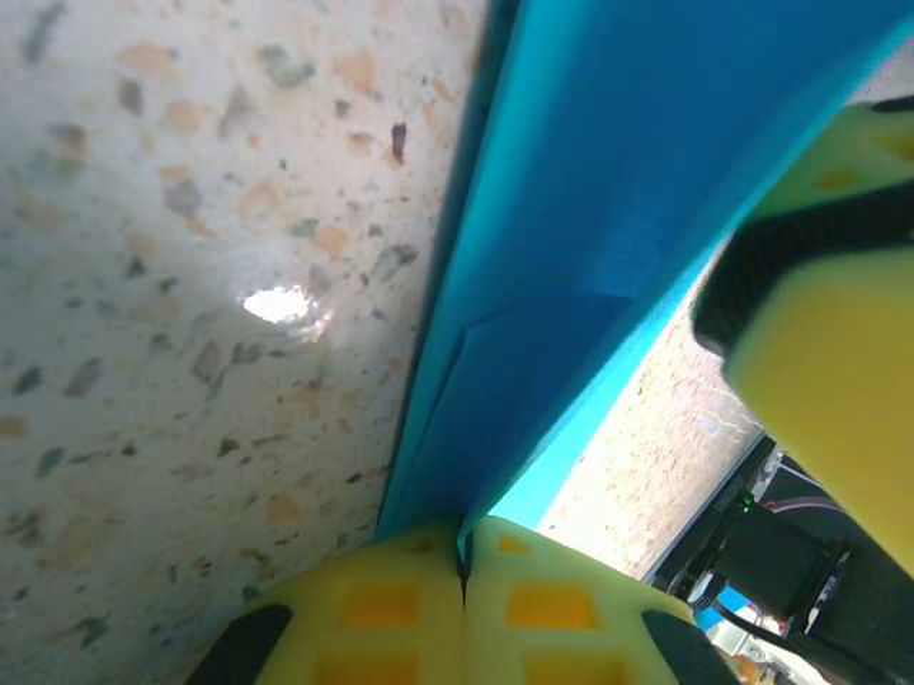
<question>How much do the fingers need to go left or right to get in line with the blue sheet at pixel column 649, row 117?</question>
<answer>right: 0.019 meters</answer>
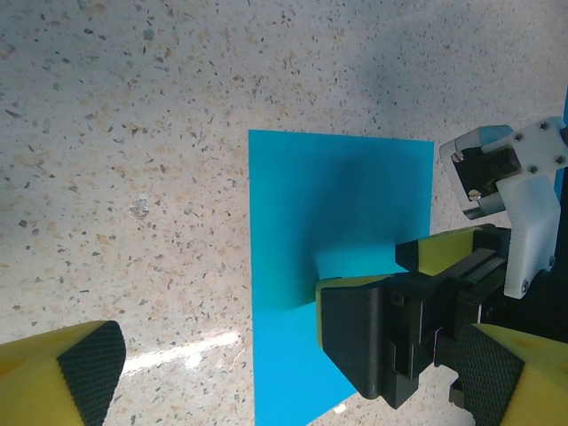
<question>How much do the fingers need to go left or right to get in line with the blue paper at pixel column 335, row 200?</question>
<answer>right: 0.030 meters</answer>
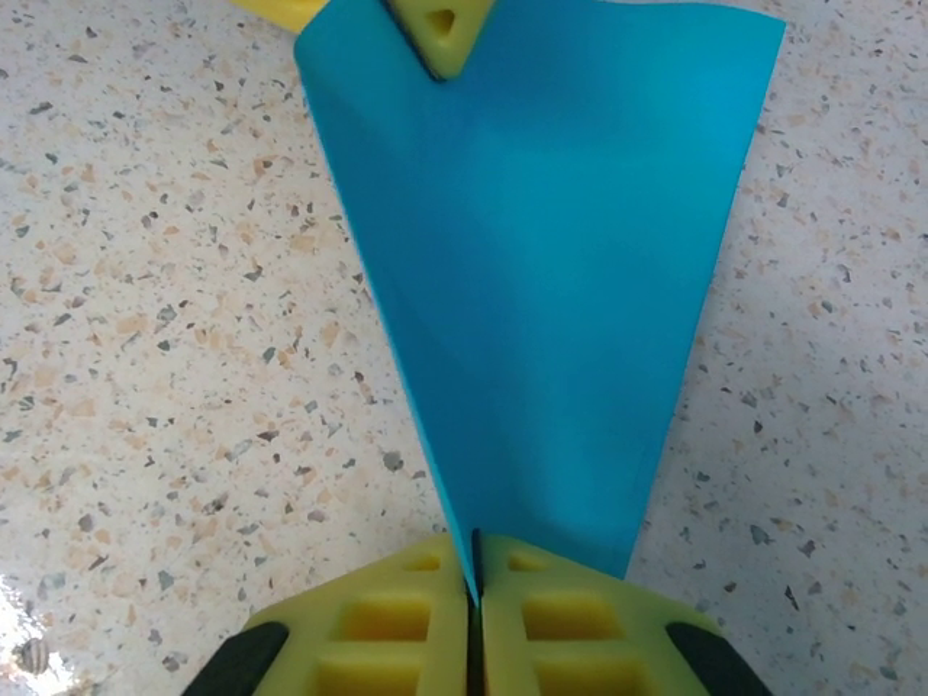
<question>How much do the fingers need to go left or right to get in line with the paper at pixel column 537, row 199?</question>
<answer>right: 0.014 meters</answer>
